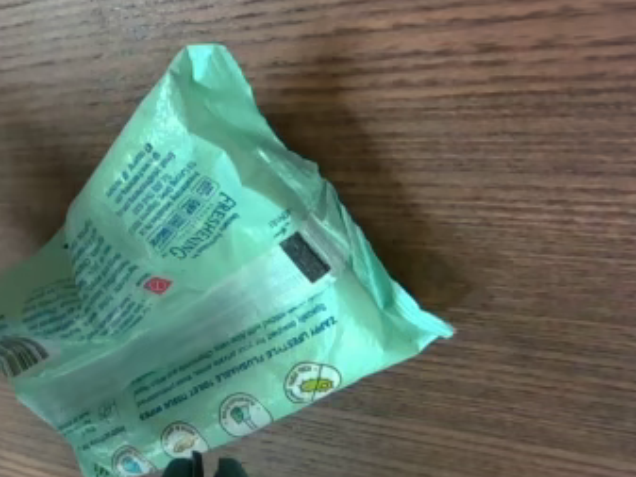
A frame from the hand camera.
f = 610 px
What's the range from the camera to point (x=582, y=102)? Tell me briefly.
About 125 mm.
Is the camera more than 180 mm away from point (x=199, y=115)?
Nope
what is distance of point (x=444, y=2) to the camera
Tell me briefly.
The camera is 124 mm from point (x=444, y=2).
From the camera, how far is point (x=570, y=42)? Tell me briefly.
Roughly 122 mm.
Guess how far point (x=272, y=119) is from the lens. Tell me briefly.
Its depth is about 142 mm.
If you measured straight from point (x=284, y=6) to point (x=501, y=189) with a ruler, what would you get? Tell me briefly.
My estimate is 59 mm.
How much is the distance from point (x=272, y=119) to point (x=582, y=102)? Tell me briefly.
Somewhere around 61 mm.
